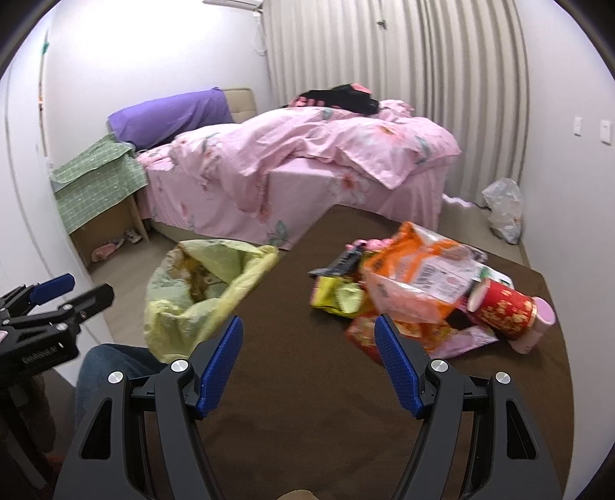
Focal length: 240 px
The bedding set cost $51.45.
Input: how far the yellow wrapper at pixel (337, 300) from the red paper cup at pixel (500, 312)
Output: 210 millimetres or so.
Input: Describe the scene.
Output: A gripper with blue pads hovers over a dark brown table with a pile of wrappers and cups on its right side. A bin with a yellowish liner stands to the left of the table. Behind them is a bed with pink floral bedding, in front of pale curtains.
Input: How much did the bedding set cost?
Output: The bedding set cost $51.45.
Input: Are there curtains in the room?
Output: Yes, pale curtains hang behind the bed.
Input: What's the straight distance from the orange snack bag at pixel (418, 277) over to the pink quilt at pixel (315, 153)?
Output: Around 453 millimetres, point to point.
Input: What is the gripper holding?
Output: The gripper isn't holding anything.
